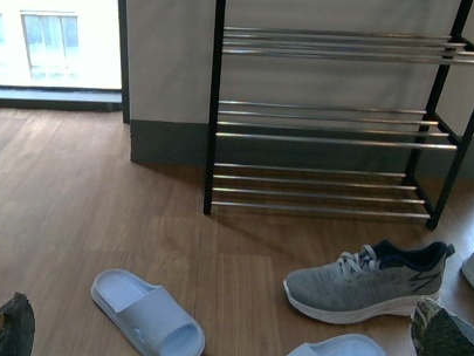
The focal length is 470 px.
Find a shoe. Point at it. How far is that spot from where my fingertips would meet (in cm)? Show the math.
Where the fingertips would meet: pixel (217, 311), depth ≈ 10.2 cm
Shoe: pixel (378, 281), depth ≈ 75.0 cm
Forward = object depth − fingertip depth = 75.0 − 10.2 = 64.8 cm
Right of the fingertips ≈ 31.7 cm
Down from the fingertips ≈ 8.9 cm
Straight-line distance = √(forward² + right² + down²) = √(64.8² + 31.7² + 8.9²) = 72.7 cm
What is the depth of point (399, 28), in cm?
95.9
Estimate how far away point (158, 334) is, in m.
0.710
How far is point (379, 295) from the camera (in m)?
0.749
